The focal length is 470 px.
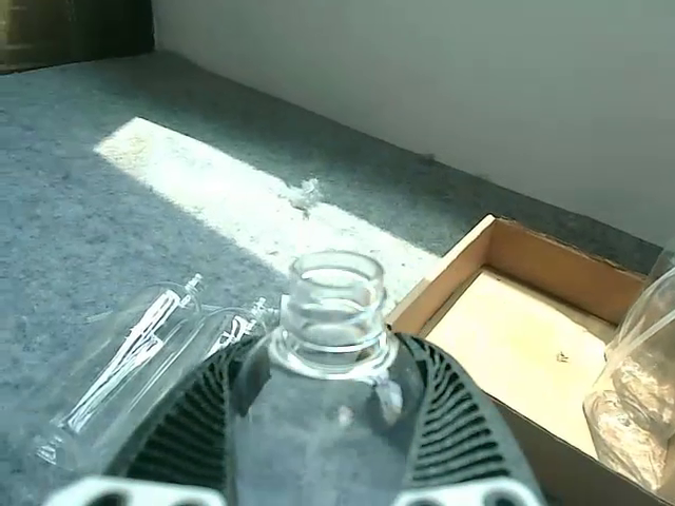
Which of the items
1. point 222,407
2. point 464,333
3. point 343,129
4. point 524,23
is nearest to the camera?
point 222,407

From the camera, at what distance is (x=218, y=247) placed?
340 mm

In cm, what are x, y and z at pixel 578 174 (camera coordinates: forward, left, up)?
(42.4, -20.3, 7.0)

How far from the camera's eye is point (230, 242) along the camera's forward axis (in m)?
0.345

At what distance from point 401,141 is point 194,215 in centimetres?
24.7

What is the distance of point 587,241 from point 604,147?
0.266 feet

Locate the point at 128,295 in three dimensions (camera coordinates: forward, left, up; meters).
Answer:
(0.291, 0.135, -0.026)

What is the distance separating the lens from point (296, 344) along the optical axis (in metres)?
0.104

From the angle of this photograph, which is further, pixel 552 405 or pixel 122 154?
pixel 122 154

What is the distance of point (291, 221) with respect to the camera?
376 millimetres

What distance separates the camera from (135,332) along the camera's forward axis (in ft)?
0.880

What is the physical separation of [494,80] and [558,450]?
0.336 meters

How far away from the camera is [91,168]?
0.407 metres

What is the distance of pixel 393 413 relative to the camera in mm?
101

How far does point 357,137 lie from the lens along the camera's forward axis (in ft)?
1.718

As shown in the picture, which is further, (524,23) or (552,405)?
(524,23)

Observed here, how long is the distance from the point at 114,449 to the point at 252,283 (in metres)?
0.128

